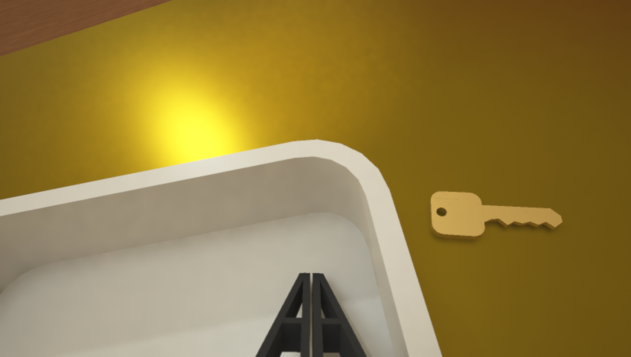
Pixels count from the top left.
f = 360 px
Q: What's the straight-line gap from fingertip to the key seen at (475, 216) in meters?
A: Estimated at 0.069 m.
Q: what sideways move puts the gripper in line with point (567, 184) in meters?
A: Should be 0.104 m to the right.
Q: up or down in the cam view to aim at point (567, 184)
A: The gripper should go up.
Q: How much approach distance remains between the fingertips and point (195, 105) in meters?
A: 0.094 m along the approach axis.
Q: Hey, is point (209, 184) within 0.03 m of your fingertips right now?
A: no
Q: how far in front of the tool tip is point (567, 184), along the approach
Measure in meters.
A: Still 0.024 m.
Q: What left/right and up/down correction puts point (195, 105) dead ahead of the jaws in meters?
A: The move is 0.066 m to the left and 0.056 m up.
